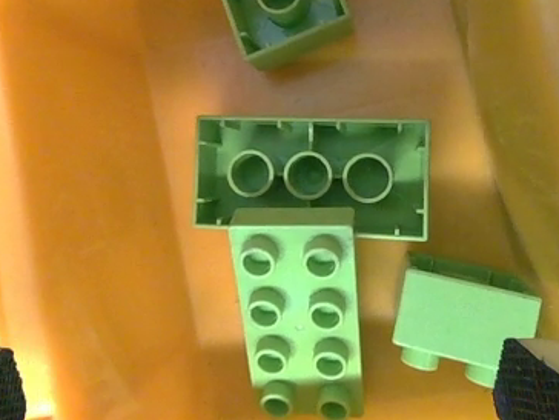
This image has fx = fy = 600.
the lime green lego at column 294, row 254 lateral position vs fingertips: right: 1.0 centimeters
the lime green lego at column 294, row 254 approach-axis distance ahead of gripper: 5.6 centimeters
